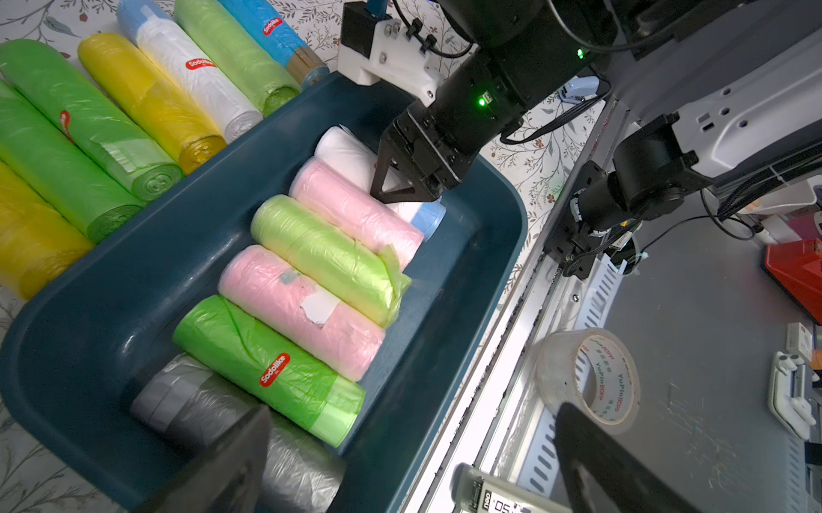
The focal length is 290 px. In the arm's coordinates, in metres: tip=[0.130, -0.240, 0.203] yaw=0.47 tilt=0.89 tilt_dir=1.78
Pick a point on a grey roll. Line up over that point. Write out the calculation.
Grey roll: pixel (201, 409)
Spot straight below the gripper: (353, 395)
Gap right in the picture: about -0.102 m
Gap up in the picture: about -0.007 m
Picture right, in the arm's axes = (cos(yaw), sin(yaw)) = (cos(0.47), sin(0.47)) = (0.892, 0.453)
Picture up, in the arm's axes = (-sin(yaw), cos(yaw)) = (-0.453, 0.892)
Move = gap right * picture right + gap up * picture up = -0.102 * (0.892, 0.453) + (-0.007) * (-0.453, 0.892) = (-0.088, -0.052) m
New position = tip + move = (0.130, -0.240) + (-0.088, -0.052) = (0.042, -0.292) m
Length of the move = sqrt((-0.088)^2 + (-0.052)^2) = 0.102 m
Lined up before moving (within 0.02 m)? 0.102 >= 0.02, so no
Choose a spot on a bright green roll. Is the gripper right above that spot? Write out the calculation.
Bright green roll: pixel (266, 368)
Spot straight below the gripper: (353, 395)
Gap right in the picture: about -0.065 m
Gap up in the picture: about 0.017 m
Picture right, in the arm's axes = (cos(yaw), sin(yaw)) = (cos(0.47), sin(0.47)) = (0.892, 0.453)
Picture up, in the arm's axes = (-sin(yaw), cos(yaw)) = (-0.453, 0.892)
Move = gap right * picture right + gap up * picture up = -0.065 * (0.892, 0.453) + 0.017 * (-0.453, 0.892) = (-0.066, -0.014) m
New position = tip + move = (0.130, -0.240) + (-0.066, -0.014) = (0.064, -0.254) m
Length of the move = sqrt((-0.066)^2 + (-0.014)^2) = 0.067 m
Lined up (within 0.02 m)? 0.067 >= 0.02, so no
